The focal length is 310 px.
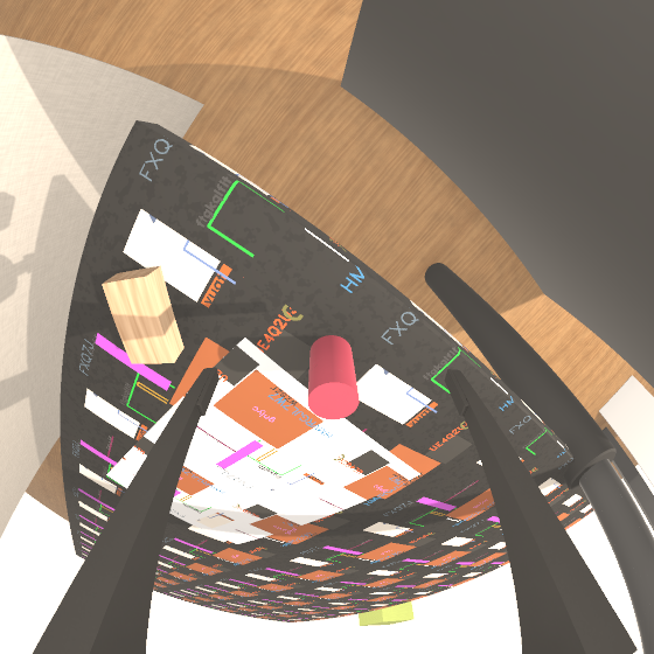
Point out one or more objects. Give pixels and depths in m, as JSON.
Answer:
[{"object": "block", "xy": [144, 315], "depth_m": 0.154}, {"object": "cylinder", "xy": [332, 378], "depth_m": 0.147}]

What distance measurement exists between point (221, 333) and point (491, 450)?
15.8 centimetres

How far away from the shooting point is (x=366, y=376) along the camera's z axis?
0.653 ft

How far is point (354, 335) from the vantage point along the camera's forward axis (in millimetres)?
184

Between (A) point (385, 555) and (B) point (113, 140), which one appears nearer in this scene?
(A) point (385, 555)

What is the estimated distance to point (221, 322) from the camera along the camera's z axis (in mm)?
177

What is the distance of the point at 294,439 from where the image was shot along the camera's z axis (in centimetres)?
22.9

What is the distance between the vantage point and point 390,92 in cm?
50.7

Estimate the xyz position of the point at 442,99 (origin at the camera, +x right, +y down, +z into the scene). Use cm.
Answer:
(19.5, -38.5, 39.1)

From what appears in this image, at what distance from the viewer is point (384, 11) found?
9.29 inches

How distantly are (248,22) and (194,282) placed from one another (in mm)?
945

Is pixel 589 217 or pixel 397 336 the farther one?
pixel 589 217

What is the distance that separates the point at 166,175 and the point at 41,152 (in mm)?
430

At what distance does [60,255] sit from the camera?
49.2cm

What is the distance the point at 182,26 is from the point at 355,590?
5.266 feet

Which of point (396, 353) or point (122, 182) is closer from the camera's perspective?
point (122, 182)

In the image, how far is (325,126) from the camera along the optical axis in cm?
72.6

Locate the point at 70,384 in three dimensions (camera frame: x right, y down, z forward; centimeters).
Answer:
(-23.2, 5.2, 20.4)
